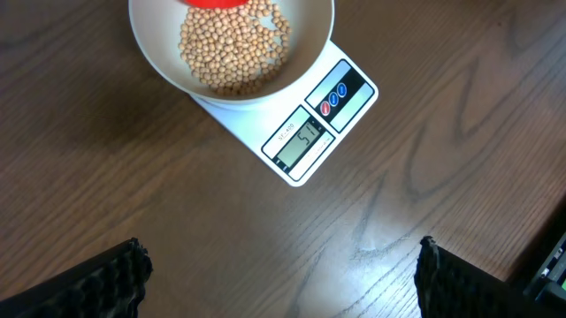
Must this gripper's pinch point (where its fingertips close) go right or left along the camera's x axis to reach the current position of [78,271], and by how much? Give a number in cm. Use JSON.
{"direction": "left", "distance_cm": 5.0}

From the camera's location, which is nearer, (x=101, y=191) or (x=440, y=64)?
(x=101, y=191)

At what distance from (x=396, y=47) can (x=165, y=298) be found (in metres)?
0.397

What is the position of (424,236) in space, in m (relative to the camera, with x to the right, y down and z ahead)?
(0.166, 0.091, 0.340)

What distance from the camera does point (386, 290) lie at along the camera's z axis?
33.1 centimetres

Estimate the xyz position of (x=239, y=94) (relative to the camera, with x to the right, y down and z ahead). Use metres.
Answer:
(-0.046, -0.066, 0.288)

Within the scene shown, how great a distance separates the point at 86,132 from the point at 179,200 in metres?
0.126

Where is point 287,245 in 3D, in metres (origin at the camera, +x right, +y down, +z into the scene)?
(0.003, 0.096, 0.324)

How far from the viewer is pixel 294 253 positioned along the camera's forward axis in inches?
12.76

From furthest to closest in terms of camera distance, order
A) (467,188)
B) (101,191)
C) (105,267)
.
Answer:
(467,188)
(101,191)
(105,267)

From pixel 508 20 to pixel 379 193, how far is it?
0.287 metres

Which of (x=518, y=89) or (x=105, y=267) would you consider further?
(x=518, y=89)

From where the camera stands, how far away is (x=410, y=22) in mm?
359

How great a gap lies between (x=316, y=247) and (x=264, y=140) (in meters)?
0.135

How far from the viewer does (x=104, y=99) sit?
318 millimetres

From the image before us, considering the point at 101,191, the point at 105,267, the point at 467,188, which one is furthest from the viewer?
the point at 467,188

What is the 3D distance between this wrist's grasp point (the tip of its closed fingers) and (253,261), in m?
0.240

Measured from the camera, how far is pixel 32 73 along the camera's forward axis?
1.026 ft

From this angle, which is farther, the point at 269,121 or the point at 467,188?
the point at 467,188

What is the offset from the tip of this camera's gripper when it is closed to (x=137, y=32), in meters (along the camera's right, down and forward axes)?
(-0.115, -0.134, 0.129)

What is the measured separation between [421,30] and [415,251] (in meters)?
0.273

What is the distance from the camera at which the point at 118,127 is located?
31.7 cm

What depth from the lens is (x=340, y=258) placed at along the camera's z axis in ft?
1.078

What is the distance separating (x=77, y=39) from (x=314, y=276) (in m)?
0.378

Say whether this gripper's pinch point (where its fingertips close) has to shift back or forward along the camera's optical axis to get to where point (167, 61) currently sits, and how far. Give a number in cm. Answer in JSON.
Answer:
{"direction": "forward", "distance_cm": 16.2}

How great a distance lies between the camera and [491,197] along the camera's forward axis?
1.154 ft

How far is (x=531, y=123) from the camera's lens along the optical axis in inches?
14.33
